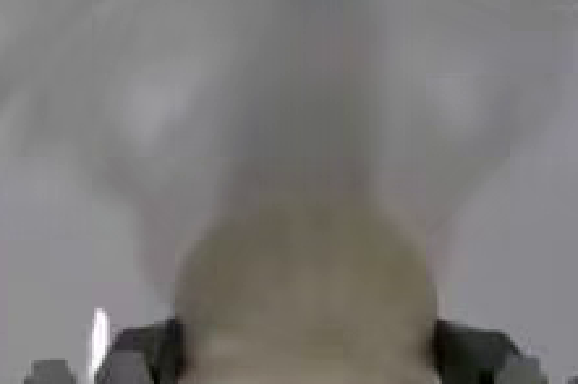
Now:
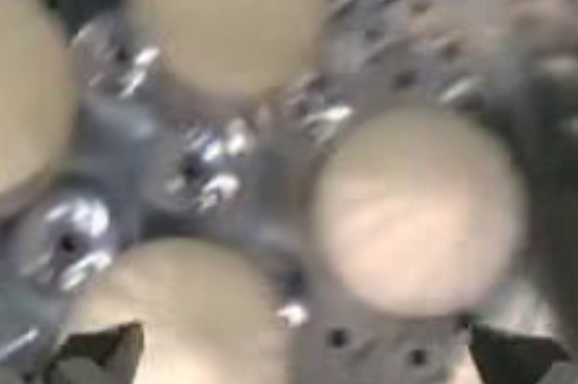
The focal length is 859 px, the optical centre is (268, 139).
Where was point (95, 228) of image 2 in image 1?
out of view
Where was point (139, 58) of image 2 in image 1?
out of view
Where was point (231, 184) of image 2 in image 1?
out of view
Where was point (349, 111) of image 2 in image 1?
out of view
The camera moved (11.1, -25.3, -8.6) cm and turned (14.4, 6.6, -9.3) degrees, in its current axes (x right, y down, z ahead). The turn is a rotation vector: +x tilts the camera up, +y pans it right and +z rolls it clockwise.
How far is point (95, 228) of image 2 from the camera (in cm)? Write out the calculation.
In image 1: out of view, so can't triangulate
Depth ≈ 30.6 cm
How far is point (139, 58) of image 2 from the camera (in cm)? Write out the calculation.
In image 1: out of view, so can't triangulate
Depth ≈ 32.0 cm
